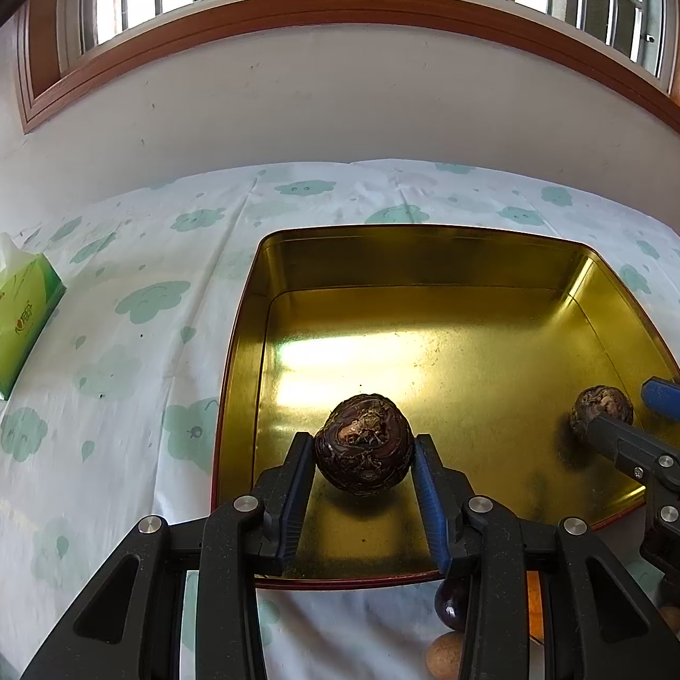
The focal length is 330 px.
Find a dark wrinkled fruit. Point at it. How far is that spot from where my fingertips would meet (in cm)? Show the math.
Where the fingertips would meet: at (360, 442), depth ≈ 13.1 cm
Dark wrinkled fruit: at (363, 444), depth ≈ 10.6 cm
Ahead = object depth - fingertip depth = 10.6 - 13.1 = -2.5 cm
Right of the fingertips ≈ 0.1 cm
Down from the fingertips ≈ -0.6 cm
Total distance = sqrt(ahead^2 + right^2 + down^2) = sqrt((-2.5)^2 + 0.1^2 + (-0.6)^2) = 2.6 cm
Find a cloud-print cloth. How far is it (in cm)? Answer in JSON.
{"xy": [101, 437], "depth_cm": 14.4}
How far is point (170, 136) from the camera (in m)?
0.41
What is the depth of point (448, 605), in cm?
9.1
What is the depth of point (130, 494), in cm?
12.7
